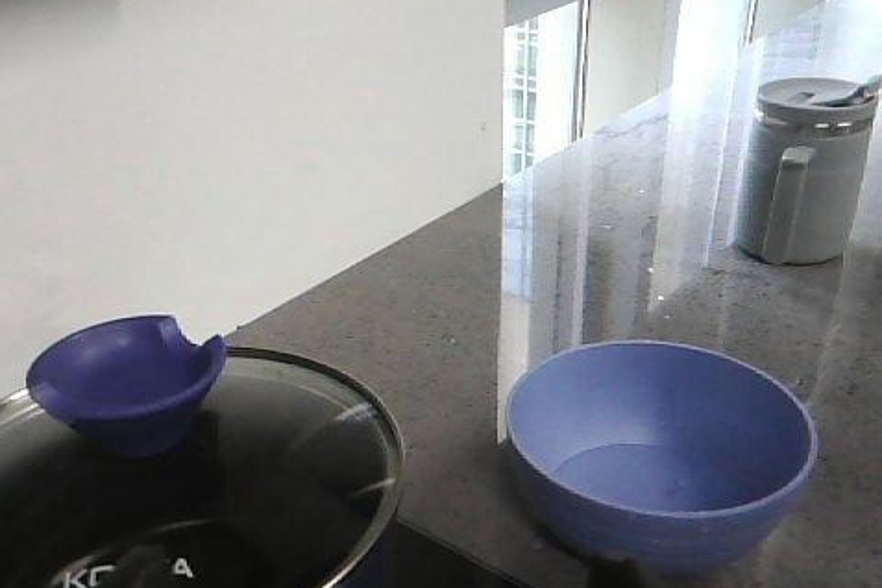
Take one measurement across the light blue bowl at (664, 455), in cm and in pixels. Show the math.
Physical span ≈ 14.4 cm
Edge pixels: (508, 419), (803, 487)
Span in the image = sqrt((803 - 508)^2 + (487 - 419)^2) = 303 px
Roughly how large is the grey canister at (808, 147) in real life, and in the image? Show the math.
Physical span ≈ 14.3 cm
Edge pixels: (786, 264), (821, 79)
Span in the image = sqrt((821 - 786)^2 + (264 - 79)^2) = 188 px
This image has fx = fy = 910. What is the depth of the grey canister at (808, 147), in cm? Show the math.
Depth = focal length * physical span / span in the image = 910 * 14.3 / 188 = 69.2 cm
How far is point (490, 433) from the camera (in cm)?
55.9
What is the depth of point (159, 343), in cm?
30.3
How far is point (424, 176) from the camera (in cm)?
80.4
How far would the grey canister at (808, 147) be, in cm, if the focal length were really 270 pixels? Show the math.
Depth = focal length * physical span / span in the image = 270 * 14.3 / 188 = 20.5 cm
